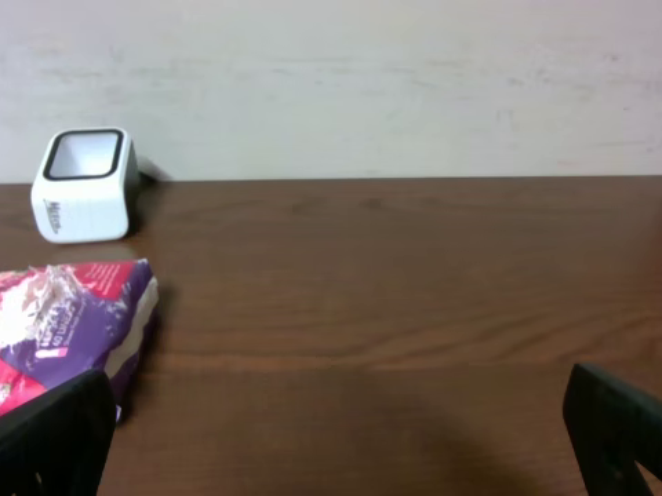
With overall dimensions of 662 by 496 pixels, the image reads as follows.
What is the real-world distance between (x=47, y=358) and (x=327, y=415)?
16.6 centimetres

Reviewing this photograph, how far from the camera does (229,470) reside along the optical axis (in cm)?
25.1

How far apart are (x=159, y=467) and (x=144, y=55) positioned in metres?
0.453

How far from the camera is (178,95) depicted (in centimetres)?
54.0

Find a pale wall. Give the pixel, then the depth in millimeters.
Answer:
(337, 83), 542 millimeters

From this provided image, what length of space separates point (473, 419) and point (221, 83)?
455 millimetres

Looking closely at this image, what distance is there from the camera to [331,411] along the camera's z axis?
11.22 inches

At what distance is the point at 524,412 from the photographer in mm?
284

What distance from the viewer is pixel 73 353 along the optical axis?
0.836ft

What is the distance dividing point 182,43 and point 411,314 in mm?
402

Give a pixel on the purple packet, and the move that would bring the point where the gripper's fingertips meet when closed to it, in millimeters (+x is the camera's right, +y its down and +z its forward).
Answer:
[19,338], offset (-178, 17, 160)

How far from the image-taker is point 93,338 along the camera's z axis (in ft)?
0.872

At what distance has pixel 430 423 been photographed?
0.277m

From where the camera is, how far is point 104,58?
0.515 metres

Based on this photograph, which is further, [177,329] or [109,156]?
[109,156]

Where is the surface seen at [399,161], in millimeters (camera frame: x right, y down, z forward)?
(91, -115, 596)

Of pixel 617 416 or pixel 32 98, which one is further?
pixel 32 98

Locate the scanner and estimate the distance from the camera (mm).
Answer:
[87, 185], 435 mm

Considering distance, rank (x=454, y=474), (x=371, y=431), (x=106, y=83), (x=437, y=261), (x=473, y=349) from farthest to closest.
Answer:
(x=106, y=83) → (x=437, y=261) → (x=473, y=349) → (x=371, y=431) → (x=454, y=474)

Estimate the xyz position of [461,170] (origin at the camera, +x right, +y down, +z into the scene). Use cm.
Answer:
(17.7, -10.6, 60.6)
